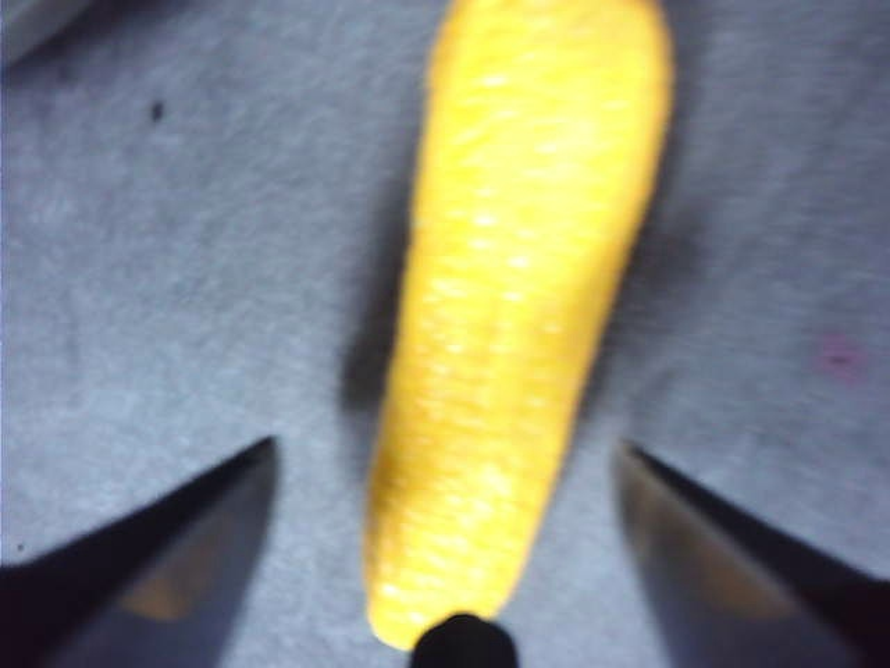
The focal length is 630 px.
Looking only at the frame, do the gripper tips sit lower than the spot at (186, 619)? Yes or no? No.
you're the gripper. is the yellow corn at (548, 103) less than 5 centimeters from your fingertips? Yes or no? No.
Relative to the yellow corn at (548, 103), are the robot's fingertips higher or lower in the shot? Lower.
